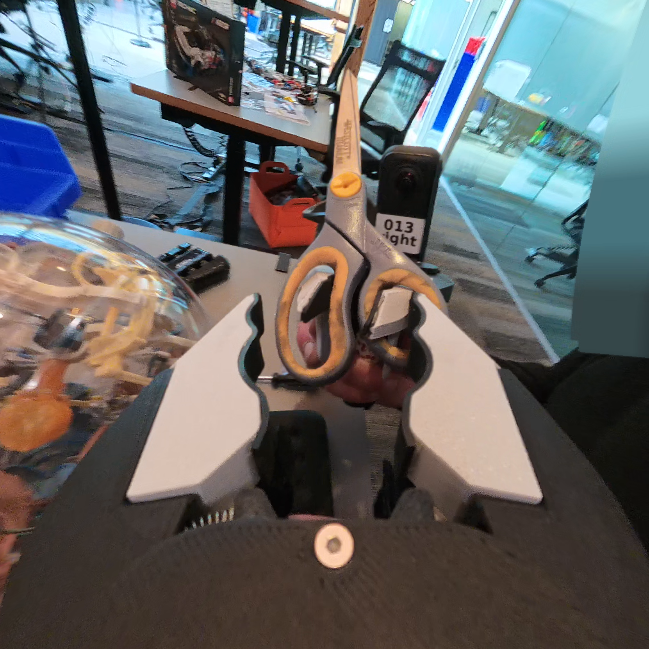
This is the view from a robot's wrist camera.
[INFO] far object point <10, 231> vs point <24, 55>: Point <24, 55>
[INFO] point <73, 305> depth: 15 centimetres
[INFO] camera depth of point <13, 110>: 220 centimetres
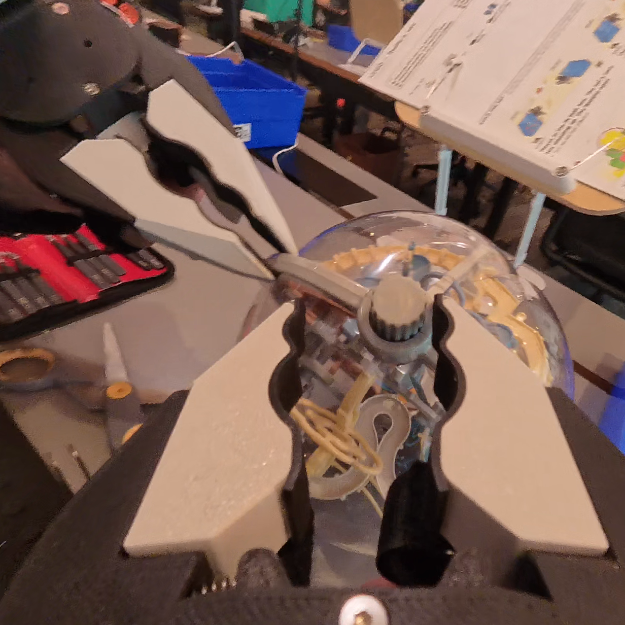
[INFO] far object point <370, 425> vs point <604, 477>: Point <370, 425>
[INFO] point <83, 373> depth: 36 centimetres
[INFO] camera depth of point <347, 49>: 264 centimetres
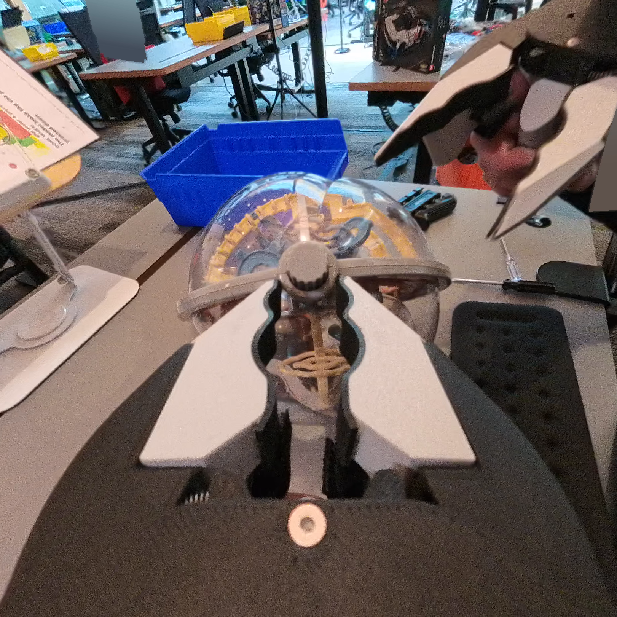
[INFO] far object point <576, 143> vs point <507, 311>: Point <507, 311>
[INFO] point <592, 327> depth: 32 centimetres
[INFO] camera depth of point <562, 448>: 23 centimetres
